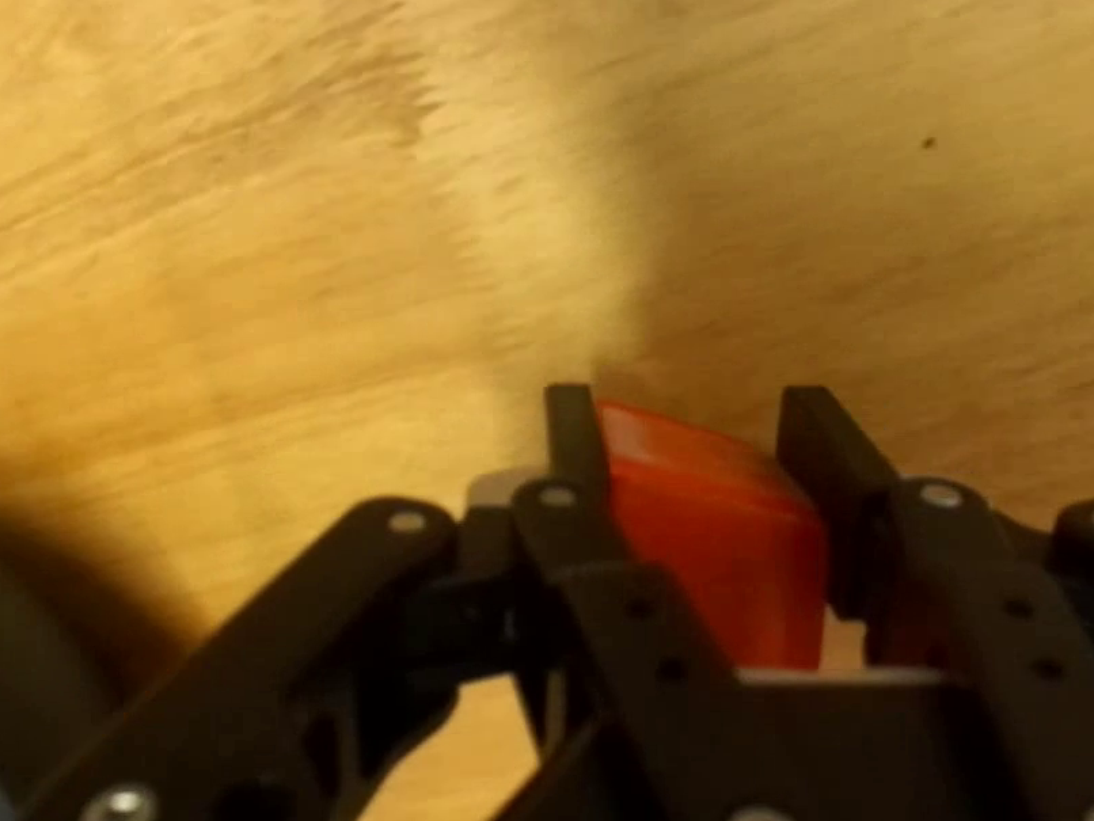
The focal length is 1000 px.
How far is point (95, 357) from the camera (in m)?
0.218
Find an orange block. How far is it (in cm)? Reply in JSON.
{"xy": [724, 552], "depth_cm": 14.3}
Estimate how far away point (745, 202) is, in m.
0.179
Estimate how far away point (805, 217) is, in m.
0.177
